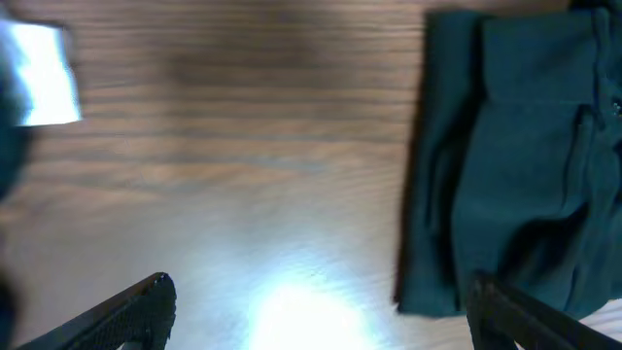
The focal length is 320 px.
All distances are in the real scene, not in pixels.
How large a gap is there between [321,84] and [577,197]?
0.559ft

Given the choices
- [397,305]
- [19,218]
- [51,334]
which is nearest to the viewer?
[51,334]

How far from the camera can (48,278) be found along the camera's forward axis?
0.605ft

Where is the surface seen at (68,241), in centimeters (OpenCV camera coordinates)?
(-14.6, 3.9, 18.6)

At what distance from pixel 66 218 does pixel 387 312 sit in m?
0.22

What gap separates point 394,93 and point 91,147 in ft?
0.64

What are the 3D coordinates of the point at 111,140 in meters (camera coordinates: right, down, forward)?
(-0.122, -0.021, 0.188)

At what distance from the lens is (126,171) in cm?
19.0

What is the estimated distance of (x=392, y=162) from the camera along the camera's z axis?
0.22 m

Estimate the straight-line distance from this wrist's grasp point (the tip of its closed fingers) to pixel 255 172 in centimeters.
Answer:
12.1

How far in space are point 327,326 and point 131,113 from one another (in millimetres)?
187

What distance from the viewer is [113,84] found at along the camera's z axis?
0.19m

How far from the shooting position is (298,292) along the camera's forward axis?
21.3 centimetres

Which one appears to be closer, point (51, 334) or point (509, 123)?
point (51, 334)

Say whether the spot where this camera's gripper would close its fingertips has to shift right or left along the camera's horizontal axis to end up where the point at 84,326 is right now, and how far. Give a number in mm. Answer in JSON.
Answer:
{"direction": "left", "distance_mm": 45}

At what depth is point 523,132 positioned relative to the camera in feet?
0.60

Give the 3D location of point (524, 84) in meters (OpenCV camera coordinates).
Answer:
(0.122, -0.053, 0.181)

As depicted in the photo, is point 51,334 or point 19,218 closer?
point 51,334

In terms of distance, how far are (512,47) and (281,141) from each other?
0.15 m

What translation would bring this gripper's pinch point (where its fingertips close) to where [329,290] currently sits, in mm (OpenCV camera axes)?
(12, 45, 121)

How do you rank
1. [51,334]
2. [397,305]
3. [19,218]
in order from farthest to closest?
[397,305] → [19,218] → [51,334]

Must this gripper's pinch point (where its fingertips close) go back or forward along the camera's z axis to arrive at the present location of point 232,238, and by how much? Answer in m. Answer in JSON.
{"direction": "forward", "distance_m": 0.108}

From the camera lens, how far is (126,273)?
0.19m

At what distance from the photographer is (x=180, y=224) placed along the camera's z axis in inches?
7.76

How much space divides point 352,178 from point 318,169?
0.03 m

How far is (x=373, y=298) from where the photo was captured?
0.22 m
